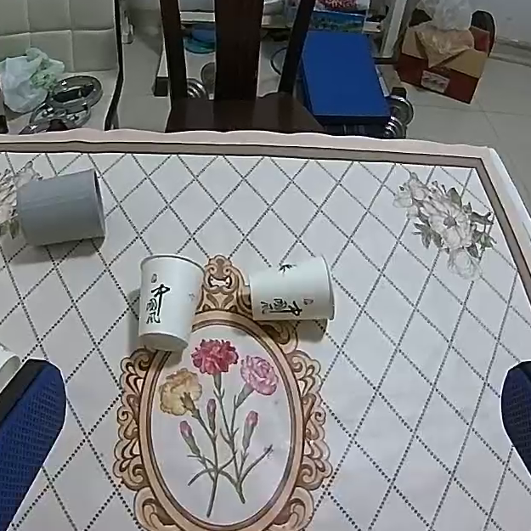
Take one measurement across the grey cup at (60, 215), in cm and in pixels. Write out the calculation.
Physical size: about 8.5 cm
Edge pixels: (55, 175), (65, 245)
Size in the image = sqrt((65 - 55)^2 + (245 - 175)^2) = 71 px
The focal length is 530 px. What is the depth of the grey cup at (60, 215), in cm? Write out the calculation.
Depth = focal length * physical size / size in the image = 530 * 8.5 / 71 = 63.5 cm
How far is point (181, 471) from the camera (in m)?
0.467
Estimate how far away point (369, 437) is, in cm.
51.3
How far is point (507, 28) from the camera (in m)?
2.619
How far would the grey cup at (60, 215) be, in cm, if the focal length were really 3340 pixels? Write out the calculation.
Depth = focal length * physical size / size in the image = 3340 * 8.5 / 71 = 399.9 cm
